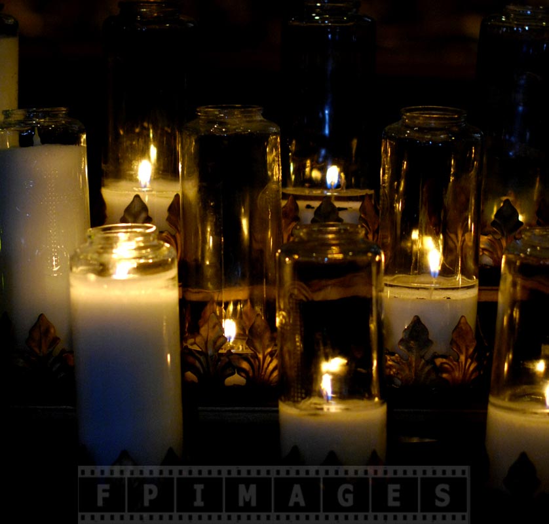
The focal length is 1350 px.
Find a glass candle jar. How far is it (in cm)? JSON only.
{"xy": [430, 246], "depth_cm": 109.6}
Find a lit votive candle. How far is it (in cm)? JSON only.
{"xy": [126, 346], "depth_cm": 91.2}
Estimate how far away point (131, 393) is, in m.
0.919
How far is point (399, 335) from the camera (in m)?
1.052
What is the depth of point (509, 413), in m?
0.930
